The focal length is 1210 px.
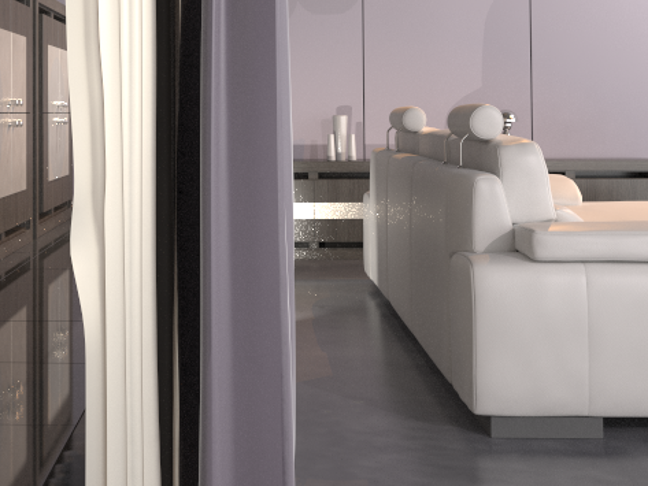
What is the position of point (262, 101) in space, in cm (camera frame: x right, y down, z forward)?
(-8, -18, 159)

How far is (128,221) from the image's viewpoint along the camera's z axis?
1361 millimetres

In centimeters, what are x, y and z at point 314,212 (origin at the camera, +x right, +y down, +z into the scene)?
(-6, -17, 696)

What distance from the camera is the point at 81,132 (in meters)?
1.13

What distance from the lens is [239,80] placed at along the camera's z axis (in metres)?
1.59

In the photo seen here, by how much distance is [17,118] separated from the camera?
4561 millimetres

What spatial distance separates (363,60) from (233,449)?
5.85 m

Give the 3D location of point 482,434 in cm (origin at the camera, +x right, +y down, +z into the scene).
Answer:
(40, 49, 330)

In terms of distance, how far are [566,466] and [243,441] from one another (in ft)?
5.09

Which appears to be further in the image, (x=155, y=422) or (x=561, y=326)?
(x=561, y=326)

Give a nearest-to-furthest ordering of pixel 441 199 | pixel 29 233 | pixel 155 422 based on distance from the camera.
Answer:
pixel 155 422 < pixel 441 199 < pixel 29 233

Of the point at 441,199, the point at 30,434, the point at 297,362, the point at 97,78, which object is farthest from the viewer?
the point at 297,362

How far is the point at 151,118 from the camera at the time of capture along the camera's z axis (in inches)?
61.9

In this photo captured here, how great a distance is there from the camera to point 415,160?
4295 mm

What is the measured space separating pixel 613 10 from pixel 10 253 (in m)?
4.30

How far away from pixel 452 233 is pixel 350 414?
0.58 metres

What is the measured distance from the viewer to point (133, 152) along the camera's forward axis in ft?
4.45

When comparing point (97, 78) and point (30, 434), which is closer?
point (97, 78)

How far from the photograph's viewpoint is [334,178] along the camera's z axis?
702 cm

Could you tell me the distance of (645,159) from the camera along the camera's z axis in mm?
7218

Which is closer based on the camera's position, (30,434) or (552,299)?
(30,434)

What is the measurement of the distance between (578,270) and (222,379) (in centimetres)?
176

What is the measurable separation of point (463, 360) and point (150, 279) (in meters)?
1.82
